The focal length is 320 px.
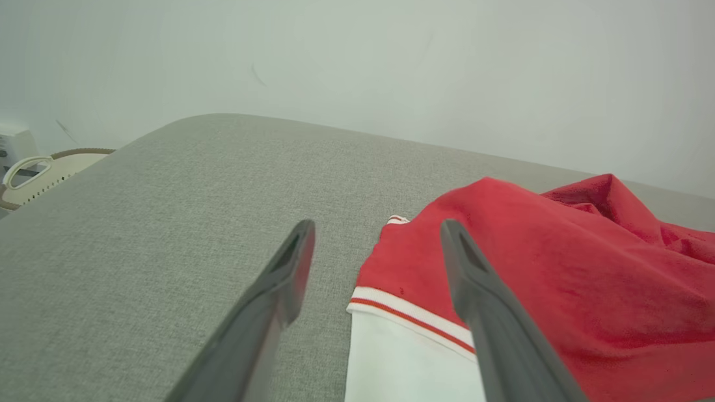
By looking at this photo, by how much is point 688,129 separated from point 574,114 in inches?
9.23

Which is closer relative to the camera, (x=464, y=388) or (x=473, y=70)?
(x=464, y=388)

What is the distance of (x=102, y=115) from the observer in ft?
2.152

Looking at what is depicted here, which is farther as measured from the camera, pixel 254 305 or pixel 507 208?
pixel 507 208

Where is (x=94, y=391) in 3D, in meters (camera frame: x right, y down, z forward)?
(-0.125, 0.091, 0.149)

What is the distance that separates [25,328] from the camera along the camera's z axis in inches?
6.61

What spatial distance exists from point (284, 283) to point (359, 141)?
0.338m

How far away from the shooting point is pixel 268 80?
0.591 meters

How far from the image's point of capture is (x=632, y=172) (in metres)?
0.611

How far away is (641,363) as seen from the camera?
0.160m

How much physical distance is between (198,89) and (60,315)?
0.536m

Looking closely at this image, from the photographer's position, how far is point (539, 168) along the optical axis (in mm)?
415

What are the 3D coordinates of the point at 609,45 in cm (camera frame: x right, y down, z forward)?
(43.1, -26.8, 50.7)

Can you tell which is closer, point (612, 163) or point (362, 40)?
point (362, 40)

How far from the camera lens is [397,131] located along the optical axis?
2.021 ft

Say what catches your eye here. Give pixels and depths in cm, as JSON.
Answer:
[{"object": "garment", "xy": [574, 285], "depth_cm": 17.6}]

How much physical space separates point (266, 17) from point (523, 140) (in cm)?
52.1

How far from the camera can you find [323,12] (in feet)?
1.734
